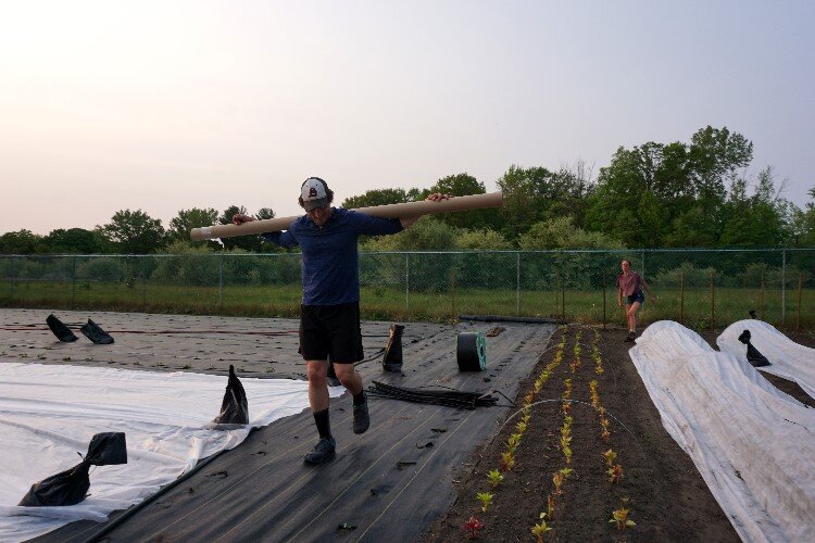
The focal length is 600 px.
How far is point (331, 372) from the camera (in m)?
7.570
